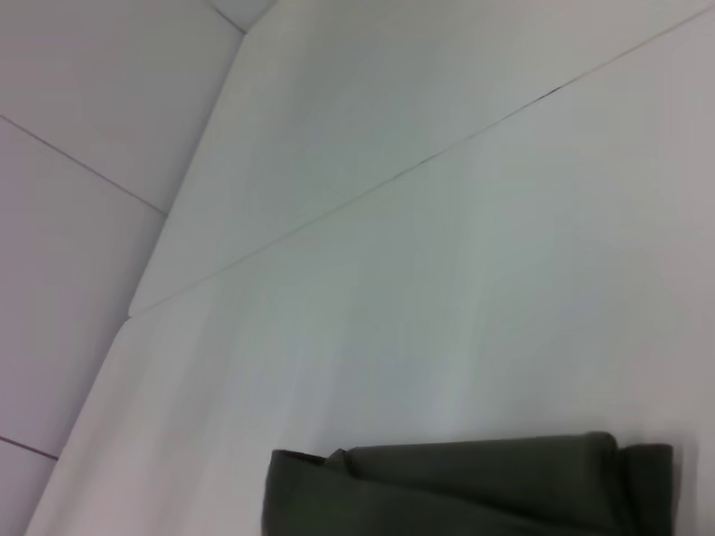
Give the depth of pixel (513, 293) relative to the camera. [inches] 14.5 in.
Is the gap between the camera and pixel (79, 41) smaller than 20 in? No.
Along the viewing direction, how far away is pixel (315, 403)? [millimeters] 463 mm.
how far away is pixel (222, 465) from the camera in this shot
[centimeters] 52.6 cm.
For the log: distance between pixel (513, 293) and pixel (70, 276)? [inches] 31.1 in.
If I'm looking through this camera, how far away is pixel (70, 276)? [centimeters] 97.9 cm.
